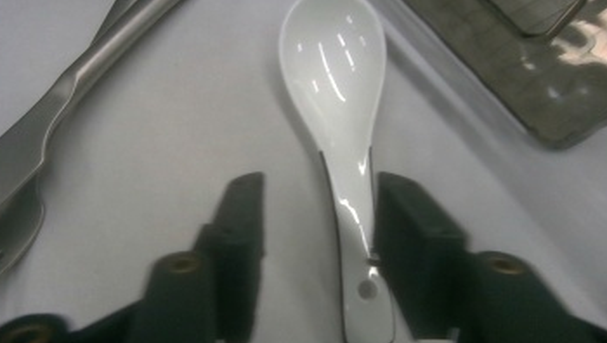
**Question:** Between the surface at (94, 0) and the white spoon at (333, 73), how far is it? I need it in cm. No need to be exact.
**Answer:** About 12 cm

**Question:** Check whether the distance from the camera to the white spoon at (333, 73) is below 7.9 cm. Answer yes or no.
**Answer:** No

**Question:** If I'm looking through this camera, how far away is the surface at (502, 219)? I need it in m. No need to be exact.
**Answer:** About 0.14 m

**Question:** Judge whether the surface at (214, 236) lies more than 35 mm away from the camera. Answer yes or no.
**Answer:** Yes

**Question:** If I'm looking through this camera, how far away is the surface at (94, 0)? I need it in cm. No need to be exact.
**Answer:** About 17 cm

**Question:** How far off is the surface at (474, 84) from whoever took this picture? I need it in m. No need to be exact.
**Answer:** About 0.16 m

